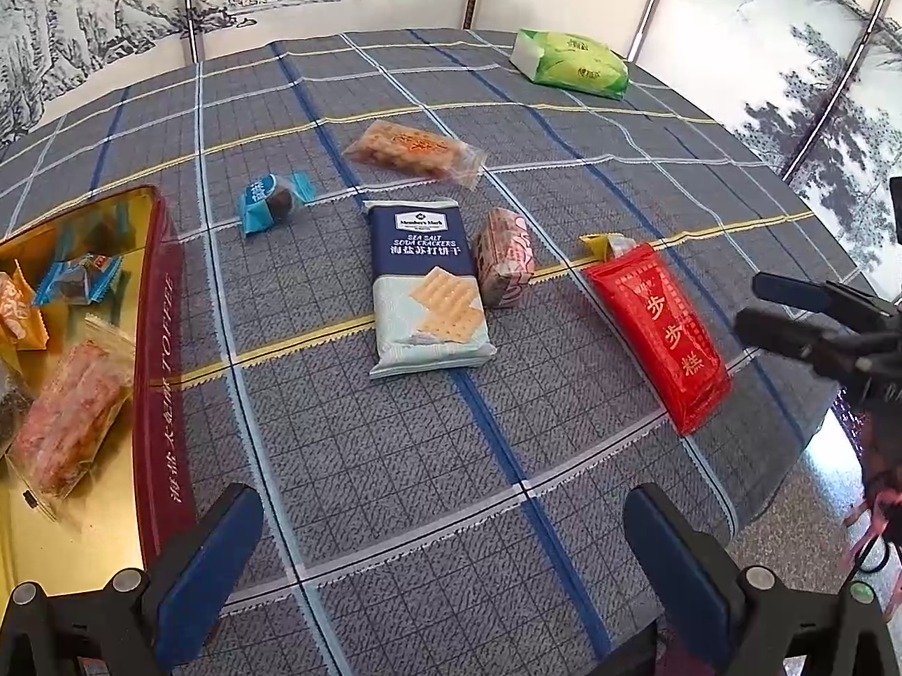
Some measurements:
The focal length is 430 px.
**In photo terms, if a rope tied to the yellow packet near (605, 246) is pulled rightwards, does the yellow packet near (605, 246) move toward the centre or away from the centre?**
away from the centre

**Say someone nudges the red pack near (657, 335) straight toward the middle of the picture. Would it slide right or left?**
left

**Standing equally far from each, which of the green tissue pack near (570, 63) or the pink pack near (503, 259) would call for the longer focal length to fill the shot?**
the pink pack

**Does a tool sliding straight from the red pack near (657, 335) to the soda cracker pack near (426, 290) move toward the image's left edge?**
yes

**To tow the blue candy near (273, 203) over to the yellow packet near (605, 246), which way should the robot drag it, right or left?**
right

**A tight bounding box around the blue candy near (273, 203) must grow to also include the orange biscuit pack near (416, 152). Which side edge has to be pushed outward, the right or left one?**
right

